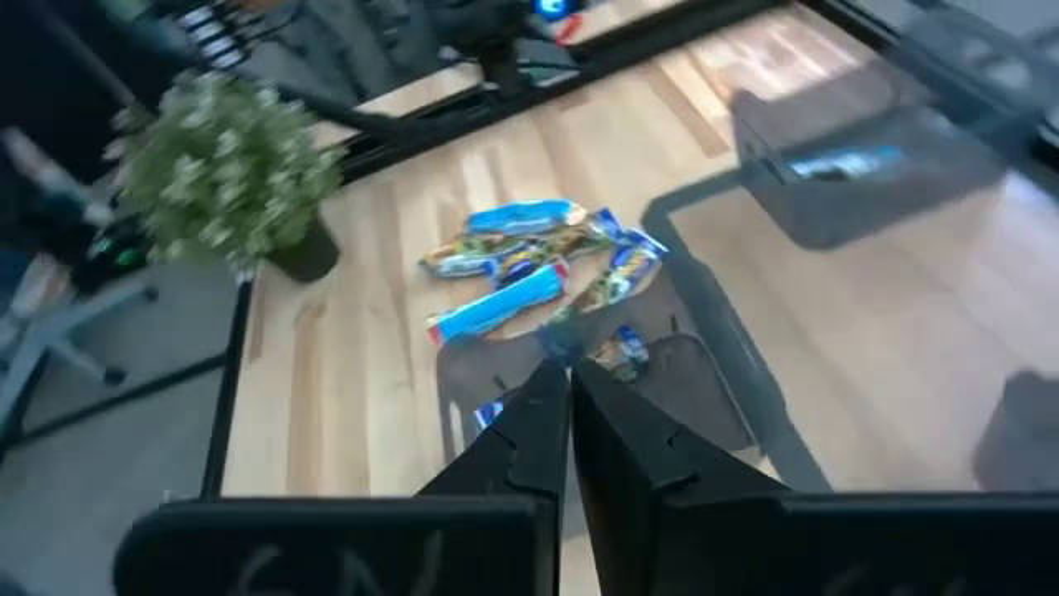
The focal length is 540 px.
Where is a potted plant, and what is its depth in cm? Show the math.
Position in the image: (229, 176)
Endpoints: (214, 254), (244, 81)
Span in pixels = √((244 − 214)² + (254 − 81)²) = 176 px
Actual span ≈ 15.6 cm
Depth = focal length × actual span / span in pixels = 540 × 15.6 / 176 = 47.9 cm
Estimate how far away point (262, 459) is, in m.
0.466
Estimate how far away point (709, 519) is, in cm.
5.0
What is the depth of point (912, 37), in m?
0.449
